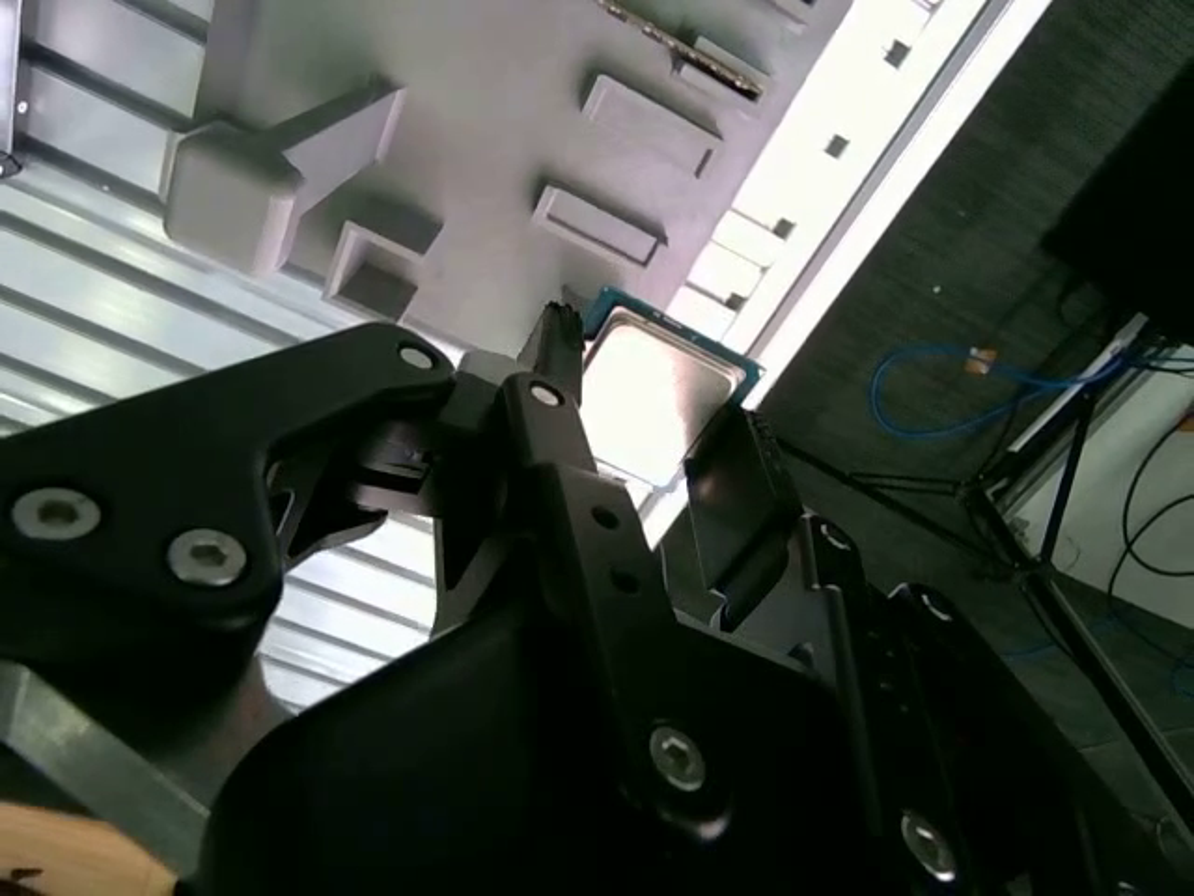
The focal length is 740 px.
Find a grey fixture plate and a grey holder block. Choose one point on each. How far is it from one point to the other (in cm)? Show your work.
Grey fixture plate: at (499, 73), depth ≈ 29.3 cm
Grey holder block: at (616, 107), depth ≈ 29.0 cm
Gap across the image ≈ 4.9 cm
Depth gap = 29.3 − 29.0 = 0.3 cm
Total distance = √(gap across the image² + depth gap²) = √(4.9² + 0.3²) = 4.9 cm
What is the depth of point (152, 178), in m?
0.326
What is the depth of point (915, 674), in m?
0.090
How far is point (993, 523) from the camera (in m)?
1.219
